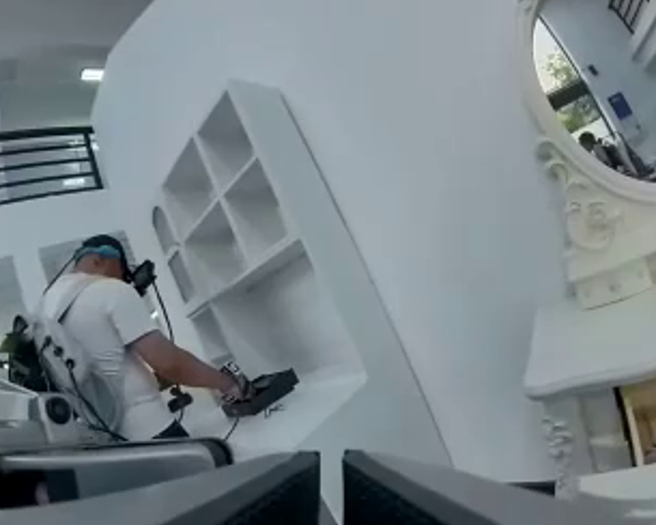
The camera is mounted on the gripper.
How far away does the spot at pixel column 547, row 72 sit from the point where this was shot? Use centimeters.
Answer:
66.9 centimeters
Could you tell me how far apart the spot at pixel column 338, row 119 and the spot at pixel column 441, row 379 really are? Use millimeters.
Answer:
976 millimeters
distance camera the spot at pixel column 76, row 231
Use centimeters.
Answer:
223.9 centimeters
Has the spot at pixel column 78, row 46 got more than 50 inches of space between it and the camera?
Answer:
yes
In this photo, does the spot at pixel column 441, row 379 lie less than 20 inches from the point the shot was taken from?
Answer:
no
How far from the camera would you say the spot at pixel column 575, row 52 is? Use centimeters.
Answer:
62.5 centimeters
